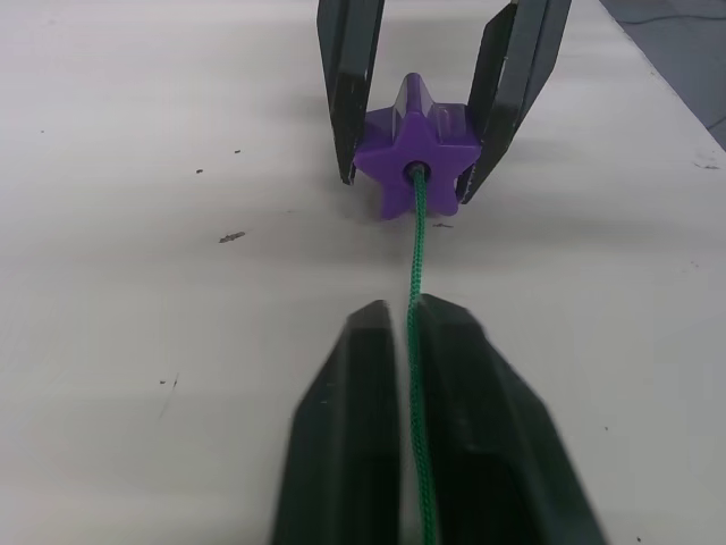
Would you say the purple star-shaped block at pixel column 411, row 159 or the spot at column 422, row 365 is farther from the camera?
purple star-shaped block at pixel column 411, row 159
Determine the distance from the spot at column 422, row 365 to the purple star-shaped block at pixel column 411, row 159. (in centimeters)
5.6
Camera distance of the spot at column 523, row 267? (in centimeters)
12.5
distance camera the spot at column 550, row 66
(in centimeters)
11.3
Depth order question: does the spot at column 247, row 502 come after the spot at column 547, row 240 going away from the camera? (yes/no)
No.
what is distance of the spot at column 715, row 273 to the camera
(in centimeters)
12.4
